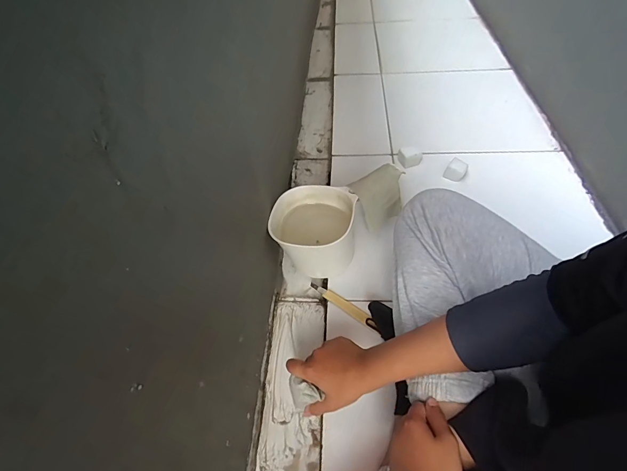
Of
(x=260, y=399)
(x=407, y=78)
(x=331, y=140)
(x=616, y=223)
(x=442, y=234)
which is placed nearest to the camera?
(x=442, y=234)

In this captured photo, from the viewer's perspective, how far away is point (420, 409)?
0.402 meters

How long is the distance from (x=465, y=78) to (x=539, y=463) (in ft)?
3.617

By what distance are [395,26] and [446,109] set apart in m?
0.434

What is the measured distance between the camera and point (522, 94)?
3.351 ft

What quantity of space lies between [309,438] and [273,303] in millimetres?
223

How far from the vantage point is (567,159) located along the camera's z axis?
796 mm

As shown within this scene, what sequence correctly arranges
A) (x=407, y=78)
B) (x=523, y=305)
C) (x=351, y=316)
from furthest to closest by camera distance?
(x=407, y=78), (x=351, y=316), (x=523, y=305)

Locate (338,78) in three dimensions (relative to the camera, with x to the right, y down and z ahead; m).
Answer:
(0.079, -0.497, 1.112)

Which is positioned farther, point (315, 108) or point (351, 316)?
point (315, 108)

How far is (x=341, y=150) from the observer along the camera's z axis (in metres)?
1.263

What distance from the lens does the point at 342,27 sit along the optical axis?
1270mm

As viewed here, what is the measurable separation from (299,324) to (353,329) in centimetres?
9.5

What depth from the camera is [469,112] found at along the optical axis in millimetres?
1155

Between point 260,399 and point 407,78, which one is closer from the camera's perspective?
point 260,399

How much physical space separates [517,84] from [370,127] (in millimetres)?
440

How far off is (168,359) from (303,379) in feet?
0.646

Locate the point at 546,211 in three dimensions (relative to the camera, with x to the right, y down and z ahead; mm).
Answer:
(508, -52, 764)

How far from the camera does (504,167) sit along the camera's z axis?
799 millimetres

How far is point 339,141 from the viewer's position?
1.241m

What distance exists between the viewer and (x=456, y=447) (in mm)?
349

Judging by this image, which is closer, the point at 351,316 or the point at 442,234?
the point at 442,234

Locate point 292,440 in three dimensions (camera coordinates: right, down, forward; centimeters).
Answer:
(-3.0, 29.2, 50.0)
